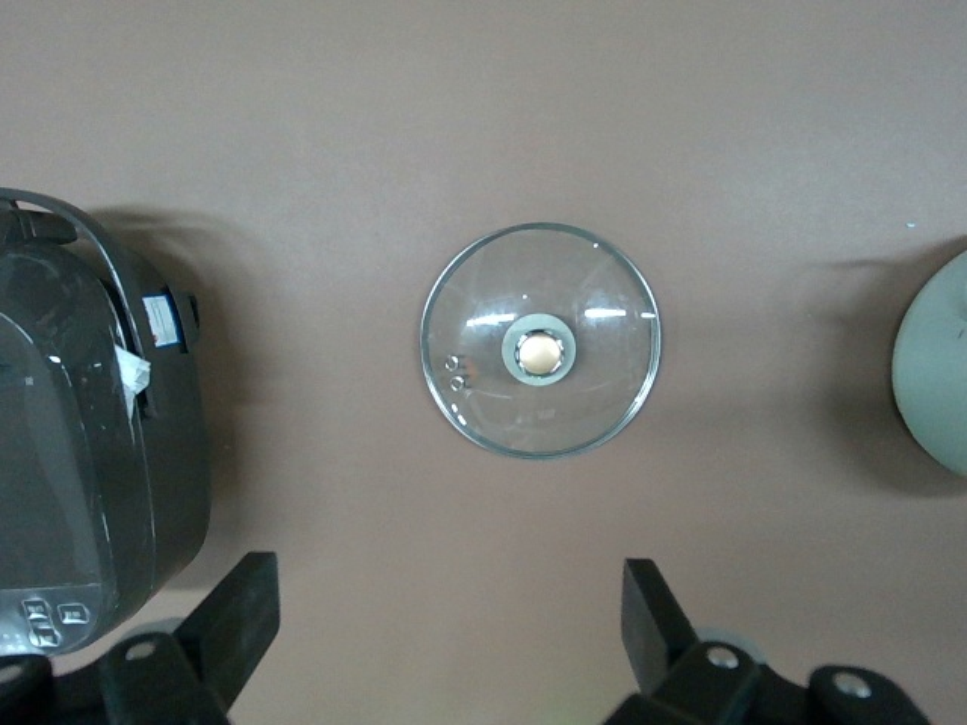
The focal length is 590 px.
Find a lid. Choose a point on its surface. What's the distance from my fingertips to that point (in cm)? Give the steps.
Where the fingertips would meet: at (451, 590), depth ≈ 16.4 cm
Lid: at (541, 333), depth ≈ 54.0 cm
Ahead = object depth − fingertip depth = 54.0 − 16.4 = 37.6 cm
Right of the fingertips ≈ 5.9 cm
Down from the fingertips ≈ -9.5 cm
Straight-line distance = √(ahead² + right² + down²) = √(37.6² + 5.9² + (-9.5)²) = 39.2 cm
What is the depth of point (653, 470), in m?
0.613
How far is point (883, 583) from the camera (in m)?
0.620
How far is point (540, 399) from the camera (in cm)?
60.6
